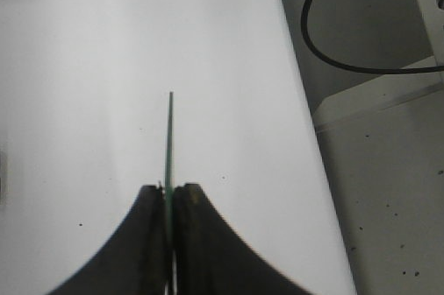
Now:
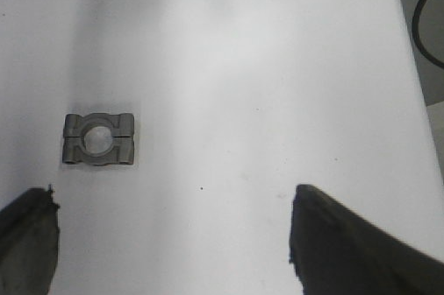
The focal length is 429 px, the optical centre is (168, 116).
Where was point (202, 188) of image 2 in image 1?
[81, 224]
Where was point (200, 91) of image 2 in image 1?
[76, 113]
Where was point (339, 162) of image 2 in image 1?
[226, 181]
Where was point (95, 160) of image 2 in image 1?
out of view
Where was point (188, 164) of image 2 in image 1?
[64, 198]
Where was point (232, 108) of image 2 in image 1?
[113, 129]
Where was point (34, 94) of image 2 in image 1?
out of view
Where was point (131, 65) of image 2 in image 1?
out of view
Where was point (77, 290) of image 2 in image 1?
out of view
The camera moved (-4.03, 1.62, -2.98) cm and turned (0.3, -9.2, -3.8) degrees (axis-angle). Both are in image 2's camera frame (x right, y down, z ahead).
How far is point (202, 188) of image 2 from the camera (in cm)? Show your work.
In image 1: (81, 224)
Lens distortion: small
Without the rotation = (81, 224) rotated by (-0.3, 9.2, 3.8) degrees = (144, 221)
Parallax in x = 144 - 202 = -58 px
Pixels from centre = 144 - 168 = -24 px
Depth = (focal length * move right - pixels from centre * move ahead) / parallax = (429 * (-4.03) - (-24) * (-2.98)) / (-58) = (-1728.87 - 71.52) / (-58) = -1800.39 / (-58) = 31.0 cm
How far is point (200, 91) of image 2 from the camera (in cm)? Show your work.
In image 1: (76, 113)
Lens distortion: small
Without the rotation = (76, 113) rotated by (-0.3, 9.2, 3.8) degrees = (147, 112)
Parallax in x = 147 - 200 = -53 px
Pixels from centre = 147 - 168 = -21 px
Depth = (focal length * move right - pixels from centre * move ahead) / parallax = (429 * (-4.03) - (-21) * (-2.98)) / (-53) = (-1728.87 - 62.58) / (-53) = -1791.45 / (-53) = 33.8 cm
